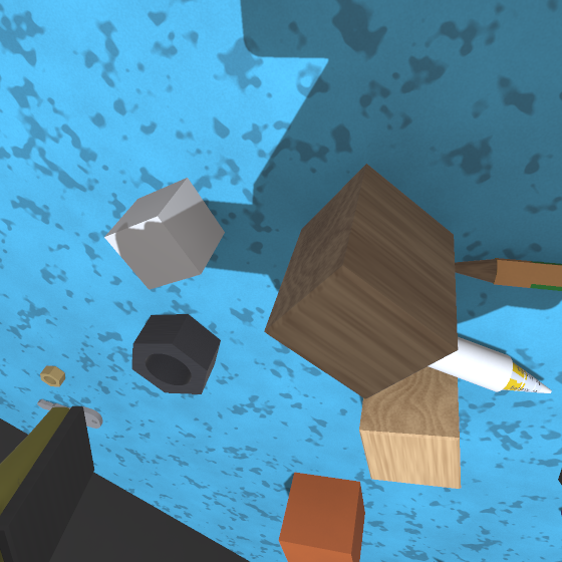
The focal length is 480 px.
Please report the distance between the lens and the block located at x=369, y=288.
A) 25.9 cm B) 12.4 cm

B

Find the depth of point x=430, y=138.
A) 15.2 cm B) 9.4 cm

A

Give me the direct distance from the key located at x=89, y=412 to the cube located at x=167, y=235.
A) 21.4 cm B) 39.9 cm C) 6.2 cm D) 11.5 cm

A

